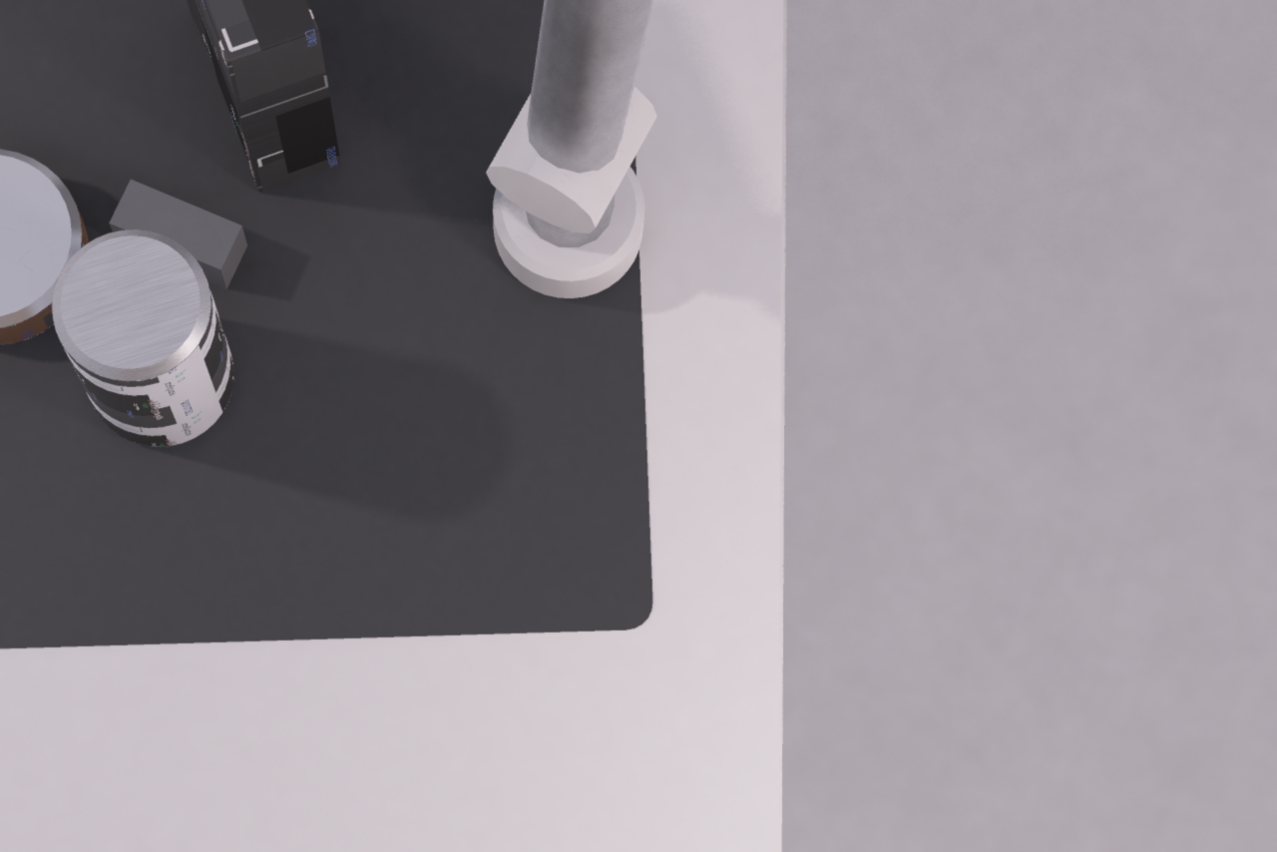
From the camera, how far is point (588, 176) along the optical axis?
1350mm

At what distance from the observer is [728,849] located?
1.42 meters

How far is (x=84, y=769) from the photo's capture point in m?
1.42

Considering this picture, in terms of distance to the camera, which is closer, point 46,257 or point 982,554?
point 46,257

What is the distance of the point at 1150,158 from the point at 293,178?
2.988 ft

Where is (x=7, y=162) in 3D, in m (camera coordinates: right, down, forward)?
(-0.284, -0.119, 1.451)

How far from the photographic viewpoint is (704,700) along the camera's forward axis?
56.60 inches

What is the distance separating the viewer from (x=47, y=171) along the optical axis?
1454 mm

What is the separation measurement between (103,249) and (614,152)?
0.22 metres

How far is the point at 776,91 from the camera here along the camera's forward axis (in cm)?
151.0

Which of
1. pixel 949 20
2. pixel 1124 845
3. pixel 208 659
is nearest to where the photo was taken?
pixel 208 659

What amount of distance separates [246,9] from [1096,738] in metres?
1.00

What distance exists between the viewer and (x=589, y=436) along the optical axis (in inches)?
57.69

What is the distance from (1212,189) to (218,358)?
1021 millimetres

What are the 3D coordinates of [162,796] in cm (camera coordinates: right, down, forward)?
(-20.9, 16.3, 141.9)

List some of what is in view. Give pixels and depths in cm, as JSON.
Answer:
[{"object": "block", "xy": [186, 226], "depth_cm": 145.2}]

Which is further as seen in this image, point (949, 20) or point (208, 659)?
point (949, 20)

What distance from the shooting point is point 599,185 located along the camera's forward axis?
1355 mm
